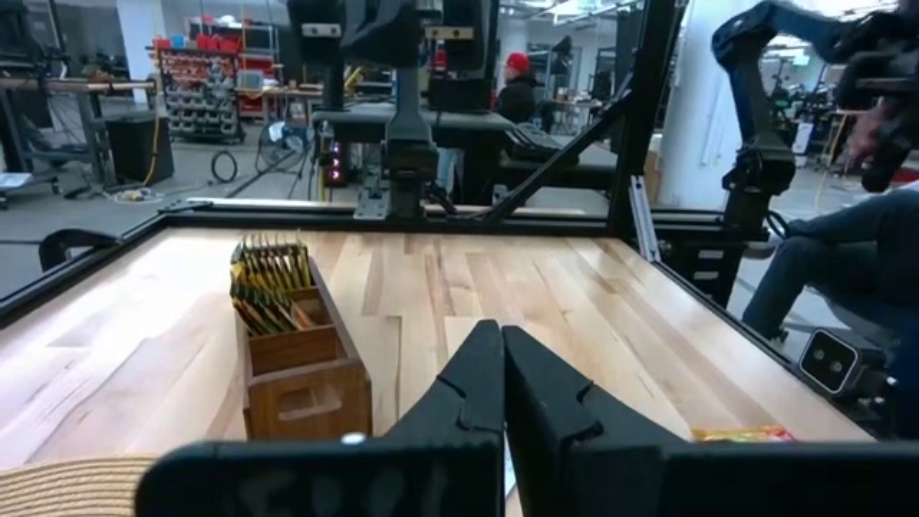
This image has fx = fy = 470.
Operator: sideways and vertical correction to aim the gripper at the wooden tray at pixel (308,402)?
A: left by 11.8 cm, then up by 14.5 cm B: left by 11.8 cm, then down by 14.5 cm C: right by 11.8 cm, then down by 14.5 cm D: right by 11.8 cm, then up by 14.5 cm
Robot: B
Operator: In the approach direction, what's the distance between the fingertips and the wooden tray at pixel (308,402)?
A: 28.0 cm B: 17.0 cm C: 46.1 cm D: 10.3 cm
Robot: B
